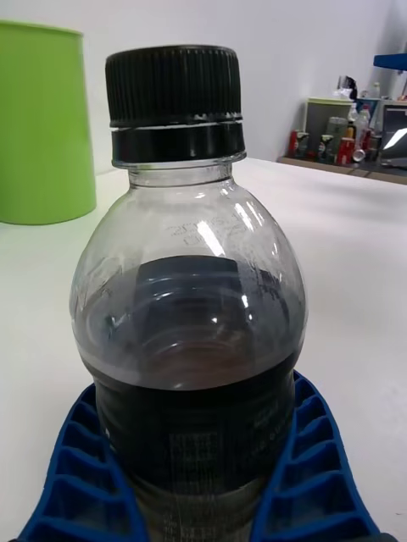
The distance from the camera to the spot at (389, 201) is 599 mm.
The actual distance between the spot at (66, 192) and the spot at (364, 263) is close to 386 mm.
The distance between the camera and the spot at (66, 192) comes out to 445 mm.
Seen from the camera, the spot at (364, 263) lies at a depth of 383 mm.
